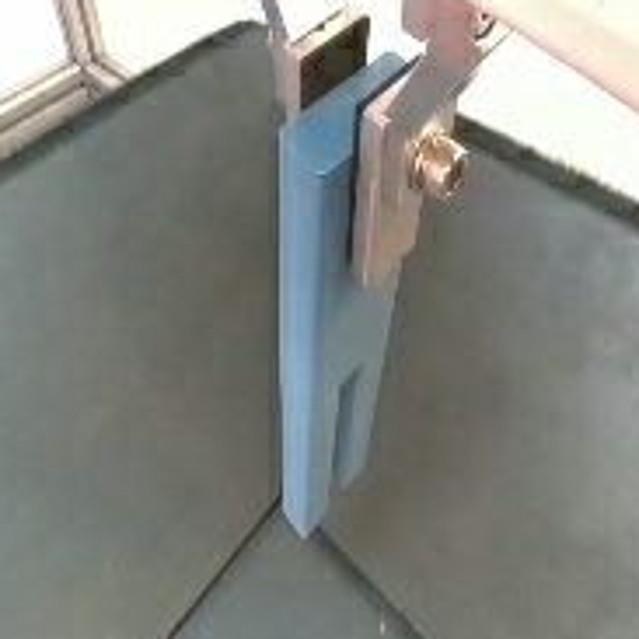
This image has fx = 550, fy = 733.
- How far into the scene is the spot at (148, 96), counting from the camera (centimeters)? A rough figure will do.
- 34 centimeters
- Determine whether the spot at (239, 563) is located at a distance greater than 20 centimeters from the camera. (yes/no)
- yes
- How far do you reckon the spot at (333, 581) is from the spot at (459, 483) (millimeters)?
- 93 millimeters
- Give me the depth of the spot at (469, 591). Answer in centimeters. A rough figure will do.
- 30 centimeters
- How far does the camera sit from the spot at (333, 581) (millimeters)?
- 336 millimeters
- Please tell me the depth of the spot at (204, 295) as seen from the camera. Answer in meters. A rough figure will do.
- 0.34 meters
